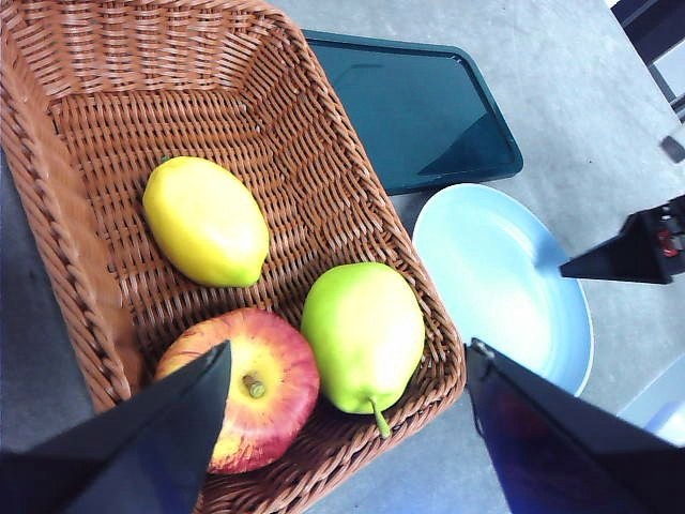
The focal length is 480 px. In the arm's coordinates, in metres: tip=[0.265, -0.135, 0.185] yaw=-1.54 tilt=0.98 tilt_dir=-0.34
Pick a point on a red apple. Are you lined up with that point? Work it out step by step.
Red apple: pixel (252, 384)
Spot straight below the gripper: (198, 462)
Error right in the image ≈ 0.004 m
Error up in the image ≈ 0.023 m
Image right, in the arm's axes = (cos(yaw), sin(yaw)) = (cos(-1.54), sin(-1.54)) = (0.031, -1.000)
Image up, in the arm's axes = (-sin(yaw), cos(yaw)) = (1.000, 0.031)
Move = error right × image right + error up × image up = 0.004 × (0.031, -1.000) + 0.023 × (1.000, 0.031) = (0.023, -0.003) m
Target = tip + move = (0.265, -0.135) + (0.023, -0.003) = (0.288, -0.138) m
Distance to move = √(0.023² + (-0.003)²) = 0.023 m
Lined up (within 0.02 m)? 0.023 ≥ 0.02, so no
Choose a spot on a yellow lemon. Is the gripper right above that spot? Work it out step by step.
Yellow lemon: pixel (207, 220)
Spot straight below the gripper: (198, 462)
Error right in the image ≈ -0.026 m
Error up in the image ≈ 0.108 m
Image right, in the arm's axes = (cos(yaw), sin(yaw)) = (cos(-1.54), sin(-1.54)) = (0.031, -1.000)
Image up, in the arm's axes = (-sin(yaw), cos(yaw)) = (1.000, 0.031)
Move = error right × image right + error up × image up = -0.026 × (0.031, -1.000) + 0.108 × (1.000, 0.031) = (0.107, 0.029) m
Target = tip + move = (0.265, -0.135) + (0.107, 0.029) = (0.372, -0.106) m
Distance to move = √(0.107² + 0.029²) = 0.111 m
Lined up (within 0.02 m)? 0.111 ≥ 0.02, so no
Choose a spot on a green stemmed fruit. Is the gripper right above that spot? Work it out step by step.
Green stemmed fruit: pixel (365, 332)
Spot straight below the gripper: (198, 462)
Error right in the image ≈ 0.058 m
Error up in the image ≈ 0.055 m
Image right, in the arm's axes = (cos(yaw), sin(yaw)) = (cos(-1.54), sin(-1.54)) = (0.031, -1.000)
Image up, in the arm's axes = (-sin(yaw), cos(yaw)) = (1.000, 0.031)
Move = error right × image right + error up × image up = 0.058 × (0.031, -1.000) + 0.055 × (1.000, 0.031) = (0.057, -0.056) m
Target = tip + move = (0.265, -0.135) + (0.057, -0.056) = (0.322, -0.191) m
Distance to move = √(0.057² + (-0.056)²) = 0.080 m
Lined up (within 0.02 m)? 0.080 ≥ 0.02, so no
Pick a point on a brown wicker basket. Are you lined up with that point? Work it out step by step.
Brown wicker basket: pixel (321, 194)
Spot straight below the gripper: (198, 462)
Error right in the image ≈ 0.050 m
Error up in the image ≈ 0.171 m
Image right, in the arm's axes = (cos(yaw), sin(yaw)) = (cos(-1.54), sin(-1.54)) = (0.031, -1.000)
Image up, in the arm's axes = (-sin(yaw), cos(yaw)) = (1.000, 0.031)
Move = error right × image right + error up × image up = 0.050 × (0.031, -1.000) + 0.171 × (1.000, 0.031) = (0.173, -0.045) m
Target = tip + move = (0.265, -0.135) + (0.173, -0.045) = (0.438, -0.180) m
Distance to move = √(0.173² + (-0.045)²) = 0.179 m
Lined up (within 0.02 m)? 0.179 ≥ 0.02, so no
